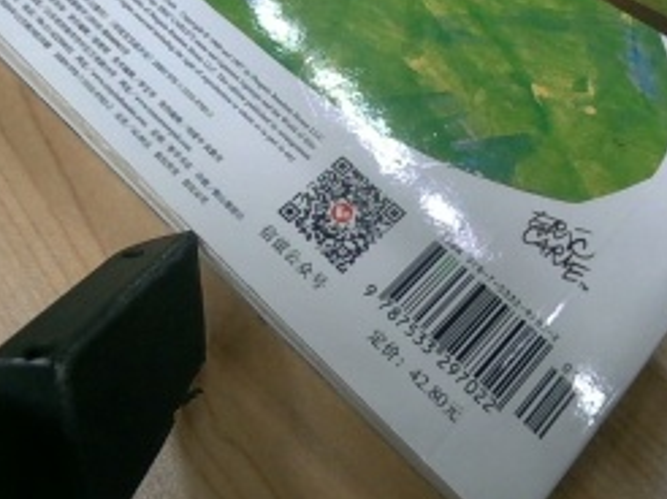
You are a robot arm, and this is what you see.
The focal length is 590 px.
camera to the book distance pls
(Unit: inches)
3.9 in

What does the barcode at <481, 332> measure across? (Unit: inches)
0.4 in

If you measured straight from the book at <459, 112> to the barcode at <481, 332> with a ruler, what would you get? (Unit: inches)
1.4 in

Work out how long the barcode at <481, 332> is. (Unit: inches)
0.9 in

Give the depth of the barcode at <481, 332> relative to the camera. (Unit: inches)
3.4 in

